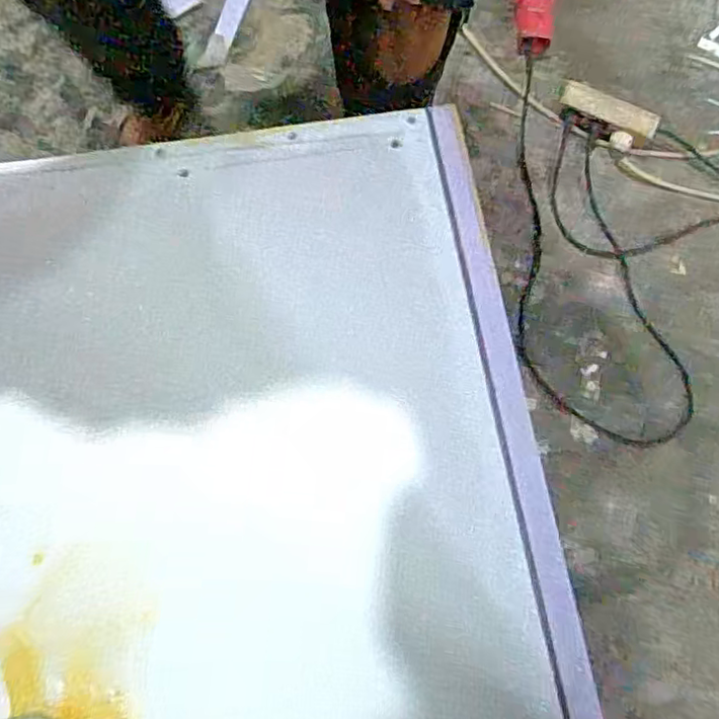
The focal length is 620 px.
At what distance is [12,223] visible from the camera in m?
0.412

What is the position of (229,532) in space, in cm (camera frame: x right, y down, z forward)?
(-7.7, 10.6, 40.2)

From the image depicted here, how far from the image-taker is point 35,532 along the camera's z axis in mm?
386

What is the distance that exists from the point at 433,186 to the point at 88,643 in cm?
35.0

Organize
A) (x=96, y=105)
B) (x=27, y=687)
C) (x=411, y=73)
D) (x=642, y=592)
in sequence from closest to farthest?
(x=27, y=687) → (x=411, y=73) → (x=642, y=592) → (x=96, y=105)

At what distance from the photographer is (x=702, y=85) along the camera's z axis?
3.386 ft

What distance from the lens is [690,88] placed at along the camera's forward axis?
1.032 metres

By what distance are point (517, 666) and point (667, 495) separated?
605mm

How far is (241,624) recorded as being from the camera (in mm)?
387

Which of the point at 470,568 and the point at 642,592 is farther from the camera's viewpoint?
the point at 642,592

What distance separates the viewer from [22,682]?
370 mm

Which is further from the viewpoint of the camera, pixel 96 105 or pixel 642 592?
pixel 96 105

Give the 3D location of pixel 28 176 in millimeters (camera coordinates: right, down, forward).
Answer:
(-207, -119, 416)

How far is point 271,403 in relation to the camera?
1.388 ft

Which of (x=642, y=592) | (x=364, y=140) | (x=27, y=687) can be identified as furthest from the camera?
(x=642, y=592)

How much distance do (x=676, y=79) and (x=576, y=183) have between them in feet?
1.106

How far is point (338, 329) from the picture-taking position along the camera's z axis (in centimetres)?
42.6

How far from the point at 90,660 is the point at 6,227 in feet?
0.873

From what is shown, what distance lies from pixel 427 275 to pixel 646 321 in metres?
0.632

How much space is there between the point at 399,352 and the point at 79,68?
865mm

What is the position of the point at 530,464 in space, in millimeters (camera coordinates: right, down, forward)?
(110, 64, 379)

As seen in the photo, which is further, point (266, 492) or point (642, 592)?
point (642, 592)

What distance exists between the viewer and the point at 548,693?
35.8cm
